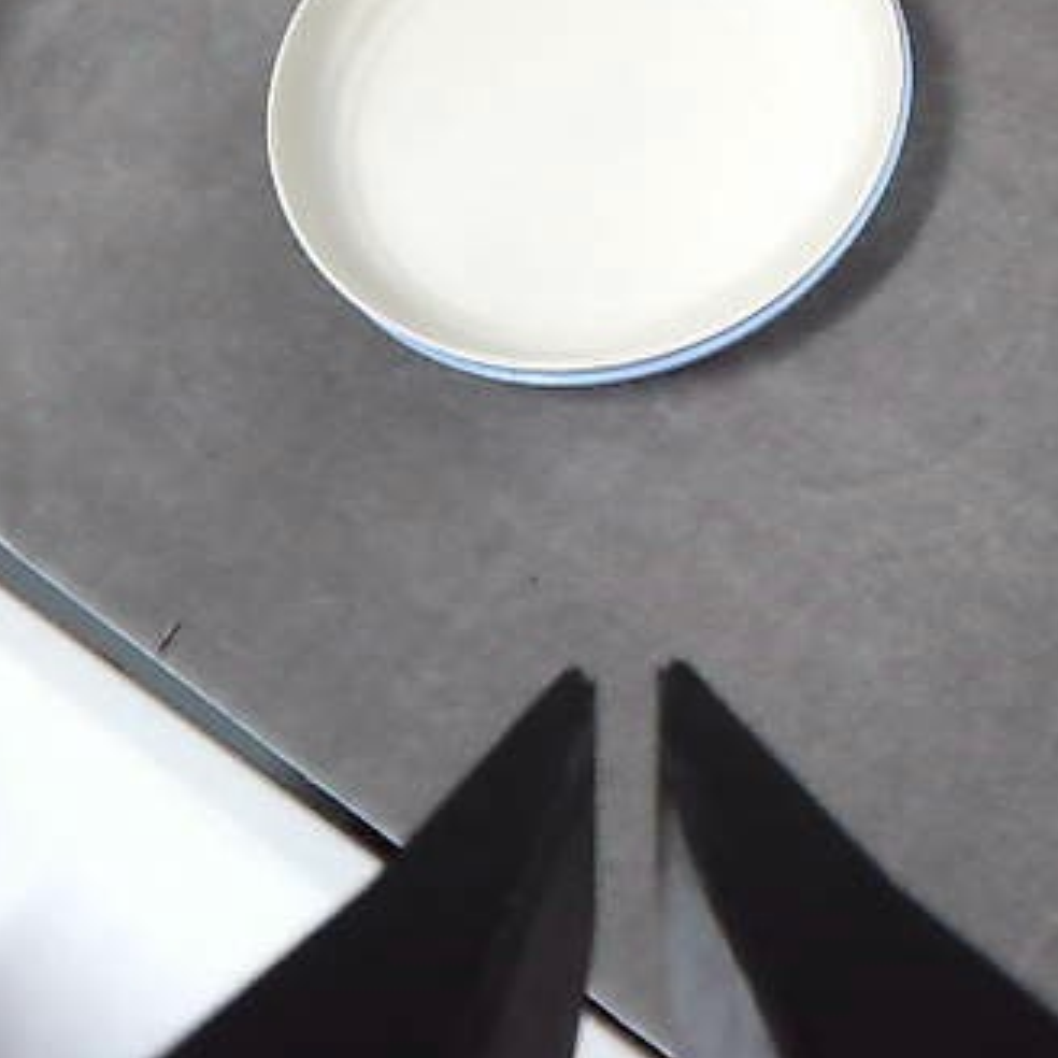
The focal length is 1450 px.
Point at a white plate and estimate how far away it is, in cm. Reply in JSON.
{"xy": [585, 91], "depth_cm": 48.3}
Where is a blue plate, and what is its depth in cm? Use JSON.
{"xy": [853, 230], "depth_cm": 42.8}
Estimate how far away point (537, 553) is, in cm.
42.8
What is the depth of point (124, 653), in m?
0.45
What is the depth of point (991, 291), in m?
0.43
